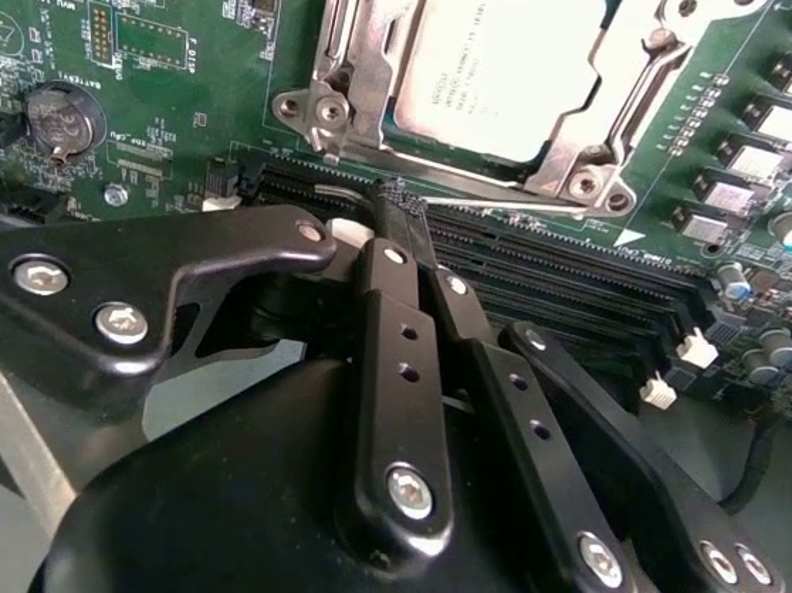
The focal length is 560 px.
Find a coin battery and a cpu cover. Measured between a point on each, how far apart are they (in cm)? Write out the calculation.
Coin battery: pixel (60, 122), depth ≈ 16.6 cm
Cpu cover: pixel (581, 165), depth ≈ 14.7 cm
Gap in the image plane ≈ 14.8 cm
Depth gap = 16.6 - 14.7 = 1.9 cm
Distance = sqrt(gap in the image plane^2 + depth gap^2) = sqrt(14.8^2 + 1.9^2) = 14.9 cm
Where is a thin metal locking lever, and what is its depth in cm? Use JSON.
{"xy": [640, 92], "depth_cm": 13.1}
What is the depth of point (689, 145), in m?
0.143
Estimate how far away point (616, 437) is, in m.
0.096
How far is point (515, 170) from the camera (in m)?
0.152
